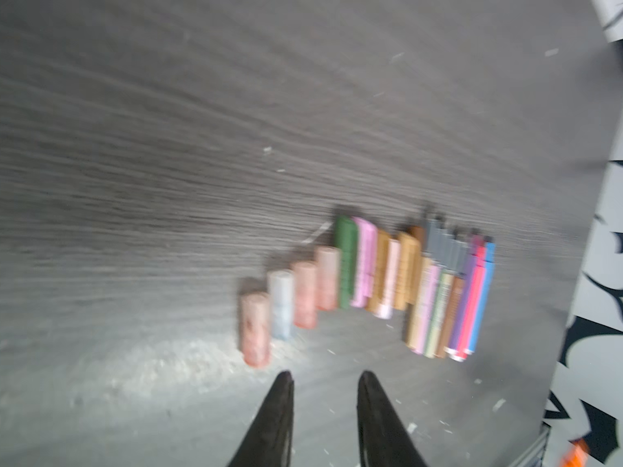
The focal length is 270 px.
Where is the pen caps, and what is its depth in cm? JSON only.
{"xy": [327, 278], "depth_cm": 17.1}
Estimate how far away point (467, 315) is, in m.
0.286
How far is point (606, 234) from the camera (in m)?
0.594
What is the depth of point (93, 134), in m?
0.108
